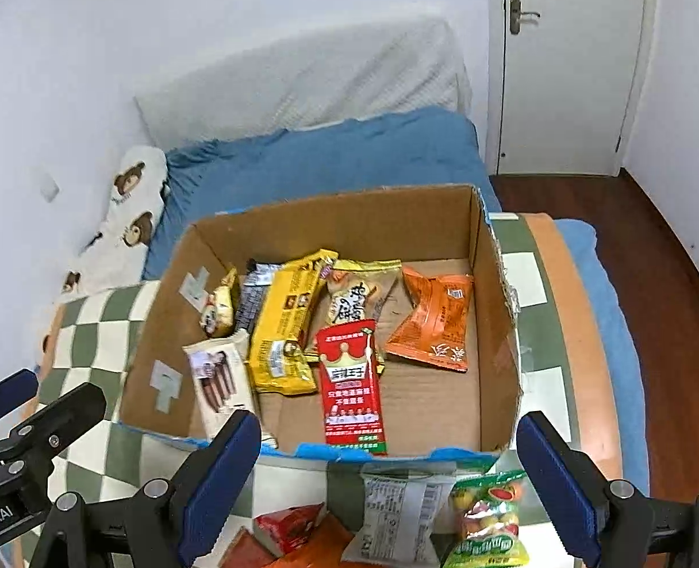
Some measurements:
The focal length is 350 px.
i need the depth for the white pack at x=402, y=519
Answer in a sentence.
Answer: The distance from the camera to the white pack at x=402, y=519 is 27.5 centimetres.
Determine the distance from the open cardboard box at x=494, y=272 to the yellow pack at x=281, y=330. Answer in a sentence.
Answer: The estimated distance from the yellow pack at x=281, y=330 to the open cardboard box at x=494, y=272 is 23.2 centimetres.
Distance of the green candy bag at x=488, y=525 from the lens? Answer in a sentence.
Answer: The camera is separated from the green candy bag at x=488, y=525 by 24.1 centimetres.
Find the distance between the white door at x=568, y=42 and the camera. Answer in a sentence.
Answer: Measured from the camera, the white door at x=568, y=42 is 95.7 centimetres away.
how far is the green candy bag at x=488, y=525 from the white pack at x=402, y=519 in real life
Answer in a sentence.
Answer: The straight-line distance between the white pack at x=402, y=519 and the green candy bag at x=488, y=525 is 8.1 centimetres.
